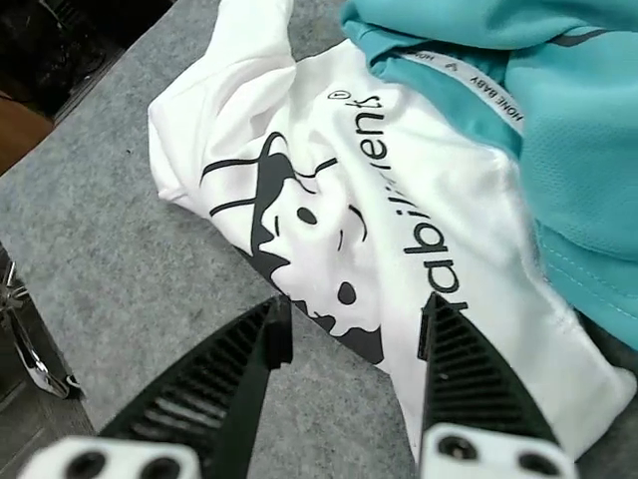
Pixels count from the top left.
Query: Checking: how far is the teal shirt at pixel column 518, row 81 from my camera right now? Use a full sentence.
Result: The distance from the camera to the teal shirt at pixel column 518, row 81 is 178 millimeters.
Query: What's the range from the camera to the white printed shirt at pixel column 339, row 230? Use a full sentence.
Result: The camera sees the white printed shirt at pixel column 339, row 230 at a depth of 188 millimeters.
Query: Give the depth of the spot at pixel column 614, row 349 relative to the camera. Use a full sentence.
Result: From the look of it, the spot at pixel column 614, row 349 is 177 millimeters from the camera.
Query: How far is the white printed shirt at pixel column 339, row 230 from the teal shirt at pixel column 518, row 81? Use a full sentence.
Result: The 3D distance between the white printed shirt at pixel column 339, row 230 and the teal shirt at pixel column 518, row 81 comes to 91 millimeters.
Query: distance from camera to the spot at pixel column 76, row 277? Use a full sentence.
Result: From the viewpoint of this photo, the spot at pixel column 76, row 277 is 301 millimeters away.
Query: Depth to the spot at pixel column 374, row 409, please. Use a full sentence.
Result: From the lens, the spot at pixel column 374, row 409 is about 207 millimeters away.
